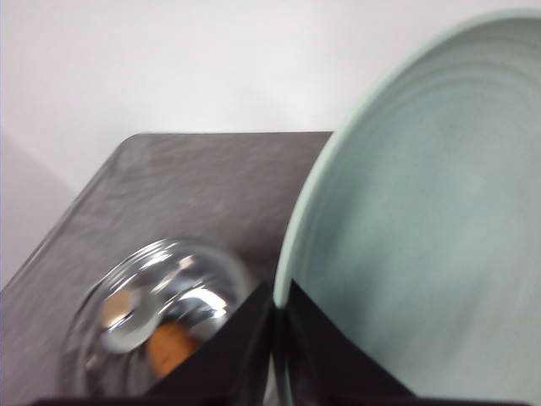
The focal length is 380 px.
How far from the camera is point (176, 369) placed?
2.95 inches

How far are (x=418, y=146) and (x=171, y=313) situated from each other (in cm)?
46.3

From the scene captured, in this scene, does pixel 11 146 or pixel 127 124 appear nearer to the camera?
pixel 127 124

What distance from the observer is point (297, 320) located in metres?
0.095

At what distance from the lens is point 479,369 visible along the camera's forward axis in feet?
0.518

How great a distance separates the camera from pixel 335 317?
0.445ft

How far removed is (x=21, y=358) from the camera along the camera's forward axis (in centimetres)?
67.1

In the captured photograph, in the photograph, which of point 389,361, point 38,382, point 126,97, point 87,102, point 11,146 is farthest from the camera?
point 11,146

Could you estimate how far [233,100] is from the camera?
77.1 cm

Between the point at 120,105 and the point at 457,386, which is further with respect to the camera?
the point at 120,105

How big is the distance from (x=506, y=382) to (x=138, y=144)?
956mm

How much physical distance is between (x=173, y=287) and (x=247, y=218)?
0.649 feet

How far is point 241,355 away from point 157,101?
878mm

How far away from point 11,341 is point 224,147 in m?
0.540

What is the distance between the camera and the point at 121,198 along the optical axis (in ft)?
2.810

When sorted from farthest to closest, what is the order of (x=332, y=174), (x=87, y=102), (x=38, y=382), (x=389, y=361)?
1. (x=87, y=102)
2. (x=38, y=382)
3. (x=389, y=361)
4. (x=332, y=174)

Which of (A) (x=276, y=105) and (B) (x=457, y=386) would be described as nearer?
(B) (x=457, y=386)

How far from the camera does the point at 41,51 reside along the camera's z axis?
2.947ft

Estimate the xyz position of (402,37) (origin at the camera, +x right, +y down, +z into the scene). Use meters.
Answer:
(0.183, -0.229, 0.530)

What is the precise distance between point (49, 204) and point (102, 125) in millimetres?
638

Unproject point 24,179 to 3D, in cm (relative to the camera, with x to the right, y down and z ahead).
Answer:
(-89.9, -8.7, 142.7)

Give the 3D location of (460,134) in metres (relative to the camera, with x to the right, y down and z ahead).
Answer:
(0.071, -0.026, 0.142)

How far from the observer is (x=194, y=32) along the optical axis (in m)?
0.675
